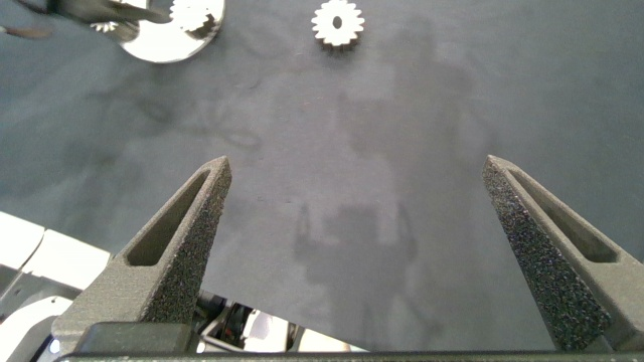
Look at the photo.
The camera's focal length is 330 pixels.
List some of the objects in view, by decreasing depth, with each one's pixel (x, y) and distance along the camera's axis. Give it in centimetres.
white plastic gear: [105, 27], 35.1 cm
white plastic gear: [348, 31], 33.7 cm

